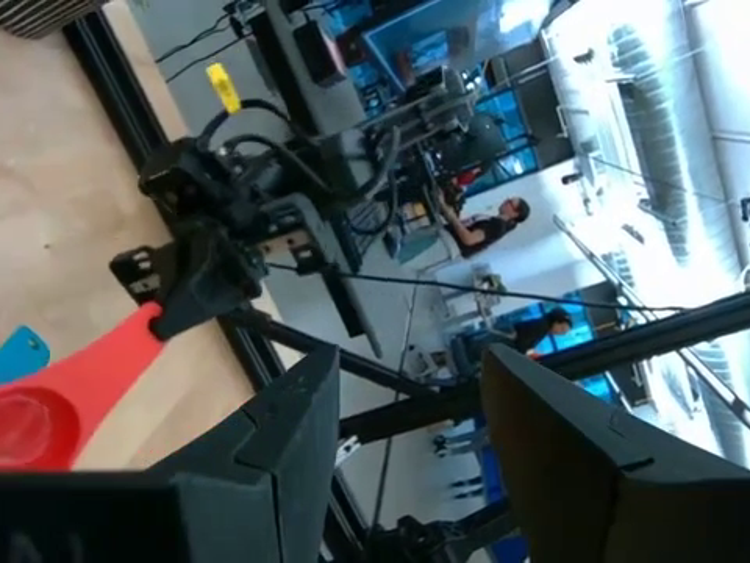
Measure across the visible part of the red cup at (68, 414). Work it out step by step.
Physical size ≈ 4.5 cm
Edge pixels: (43, 369), (84, 443)
Size in pixels = √((84 − 43)² + (443 − 369)²) = 85 px
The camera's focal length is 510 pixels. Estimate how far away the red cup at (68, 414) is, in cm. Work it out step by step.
Distance from the camera = focal length × physical size / size in pixels = 510 × 4.5 / 85 = 27.0 cm
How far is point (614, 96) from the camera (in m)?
4.068
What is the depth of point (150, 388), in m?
0.518
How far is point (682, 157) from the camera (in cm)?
365.0
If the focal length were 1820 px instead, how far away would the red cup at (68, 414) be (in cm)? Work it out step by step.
Distance from the camera = focal length × physical size / size in pixels = 1820 × 4.5 / 85 = 96.4 cm
